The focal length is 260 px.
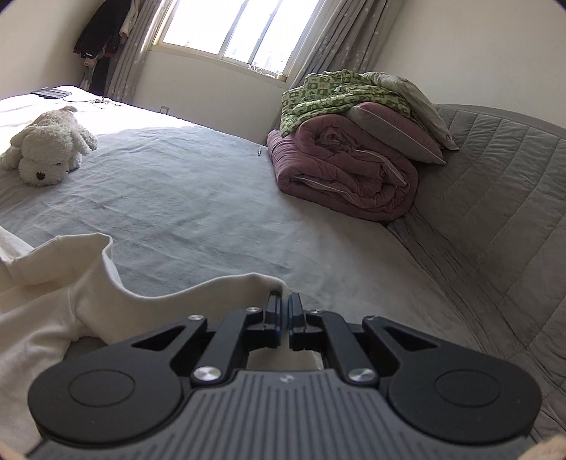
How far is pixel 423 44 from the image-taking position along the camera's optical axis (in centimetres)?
132.8

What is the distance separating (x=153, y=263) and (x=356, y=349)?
33.9 cm

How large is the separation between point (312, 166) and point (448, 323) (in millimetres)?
612

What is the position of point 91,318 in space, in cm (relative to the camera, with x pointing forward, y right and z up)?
(16.7, -16.0, -7.0)

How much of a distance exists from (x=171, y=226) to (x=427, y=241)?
2.483ft

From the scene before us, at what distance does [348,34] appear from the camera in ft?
6.013

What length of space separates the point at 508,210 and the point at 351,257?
49.9 centimetres

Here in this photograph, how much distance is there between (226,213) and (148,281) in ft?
0.894

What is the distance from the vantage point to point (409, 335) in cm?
7.3

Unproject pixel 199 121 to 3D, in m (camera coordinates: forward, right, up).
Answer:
(2.227, -0.797, 1.060)

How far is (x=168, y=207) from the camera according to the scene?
48.0 cm

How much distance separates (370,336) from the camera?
0.260 ft

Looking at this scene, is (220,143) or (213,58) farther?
(213,58)

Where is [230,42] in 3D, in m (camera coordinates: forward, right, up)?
(2.025, -0.523, 1.868)

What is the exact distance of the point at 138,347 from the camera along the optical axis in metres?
0.066

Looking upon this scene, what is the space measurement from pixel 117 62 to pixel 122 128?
1.801 metres

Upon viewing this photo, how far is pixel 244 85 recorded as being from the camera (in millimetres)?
2127

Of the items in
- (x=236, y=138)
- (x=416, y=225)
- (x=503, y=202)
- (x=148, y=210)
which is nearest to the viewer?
(x=148, y=210)

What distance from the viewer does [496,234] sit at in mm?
552

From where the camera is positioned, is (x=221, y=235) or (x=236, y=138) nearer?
(x=221, y=235)

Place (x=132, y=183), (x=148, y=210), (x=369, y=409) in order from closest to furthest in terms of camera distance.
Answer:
1. (x=369, y=409)
2. (x=148, y=210)
3. (x=132, y=183)

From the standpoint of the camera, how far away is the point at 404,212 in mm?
944
